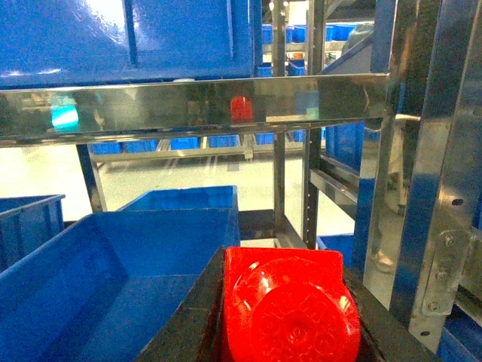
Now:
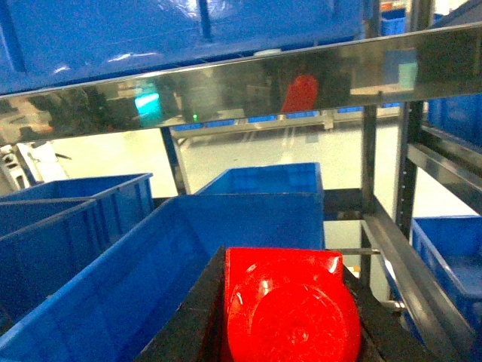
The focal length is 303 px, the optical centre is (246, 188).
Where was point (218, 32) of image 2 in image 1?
[143, 61]
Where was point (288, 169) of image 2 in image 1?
[208, 191]
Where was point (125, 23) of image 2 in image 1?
[57, 43]
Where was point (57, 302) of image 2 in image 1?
out of view
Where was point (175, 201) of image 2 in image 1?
[91, 218]
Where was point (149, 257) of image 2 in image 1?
[62, 274]
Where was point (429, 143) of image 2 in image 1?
[326, 170]
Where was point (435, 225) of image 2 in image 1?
[335, 242]
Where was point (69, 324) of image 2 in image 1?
out of view
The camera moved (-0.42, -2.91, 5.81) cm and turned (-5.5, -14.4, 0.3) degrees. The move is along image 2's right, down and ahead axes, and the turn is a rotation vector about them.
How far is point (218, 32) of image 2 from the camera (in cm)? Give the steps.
Match in image 1: (143, 61)
Lens distortion: small
Without the rotation = (143, 61) rotated by (5.5, 14.4, -0.3) degrees = (219, 33)
Shift in x = 219 − 218 = 1 px, too small to triangulate
Estimated depth ≈ 25.4 cm
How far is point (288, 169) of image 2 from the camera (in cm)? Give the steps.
Match in image 1: (208, 191)
Lens distortion: small
Without the rotation = (208, 191) rotated by (5.5, 14.4, -0.3) degrees = (285, 162)
Shift in y = 162 − 169 = -7 px, too small to triangulate
Estimated depth ≈ 106.0 cm
